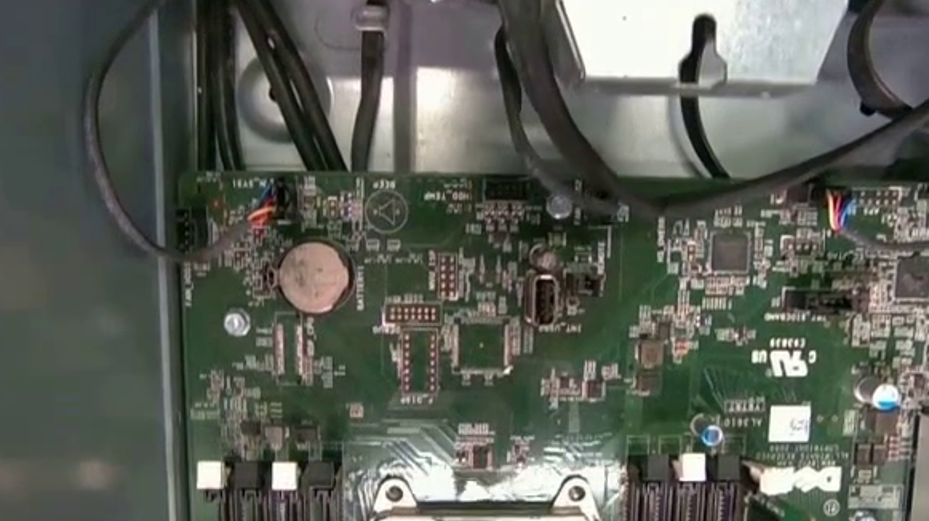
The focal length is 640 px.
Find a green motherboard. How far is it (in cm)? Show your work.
Pixel: (461, 338)
Edges: (188, 418), (917, 421)
Apparent size = sqrt((917 - 188)**2 + (421 - 418)**2) = 729 px
Real size ~ 22.6 cm
Depth = focal length * real size / apparent size = 640 * 22.6 / 729 = 19.8 cm
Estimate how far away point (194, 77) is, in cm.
19.4
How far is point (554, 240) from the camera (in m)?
0.187
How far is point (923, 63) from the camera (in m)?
0.199
